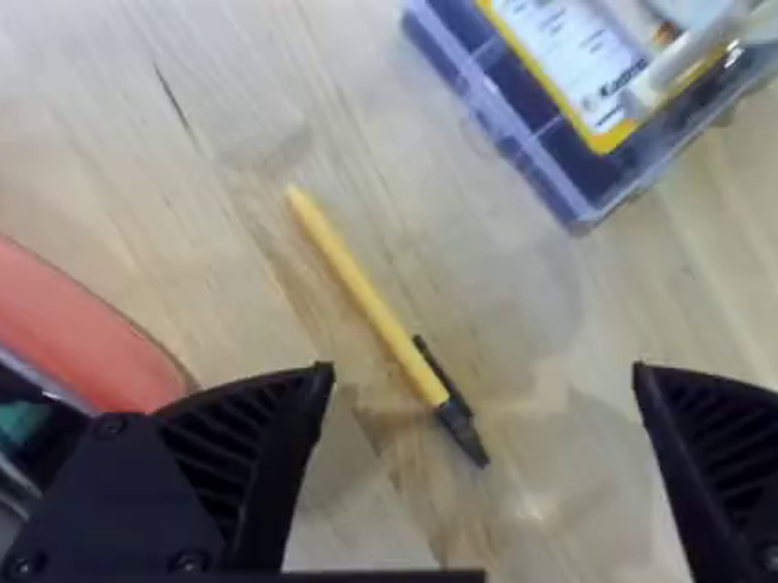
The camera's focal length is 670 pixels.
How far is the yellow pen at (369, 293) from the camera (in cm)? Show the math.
True size ≈ 14.6 cm
Endpoints: (295, 187), (487, 463)
Apparent size = sqrt((487 - 295)^2 + (463 - 187)^2) = 336 px
Depth = focal length * true size / apparent size = 670 * 14.6 / 336 = 29.1 cm
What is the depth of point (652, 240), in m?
0.333
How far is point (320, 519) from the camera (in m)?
0.283
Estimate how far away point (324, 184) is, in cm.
29.8
